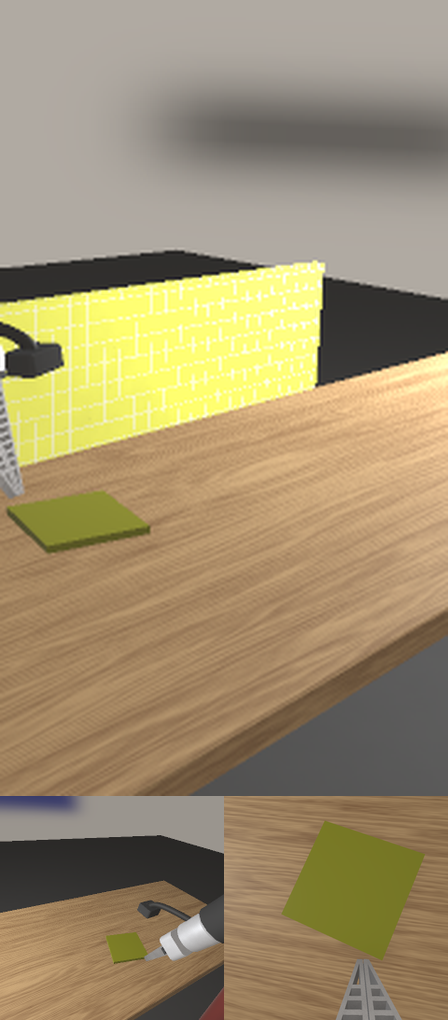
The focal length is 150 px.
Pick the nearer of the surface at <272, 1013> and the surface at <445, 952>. the surface at <445, 952>
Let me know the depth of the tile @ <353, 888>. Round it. 6 in
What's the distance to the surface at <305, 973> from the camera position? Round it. 6 in
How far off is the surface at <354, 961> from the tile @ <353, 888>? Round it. 3 in
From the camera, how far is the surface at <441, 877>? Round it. 5 in
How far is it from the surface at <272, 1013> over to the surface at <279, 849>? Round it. 7 in
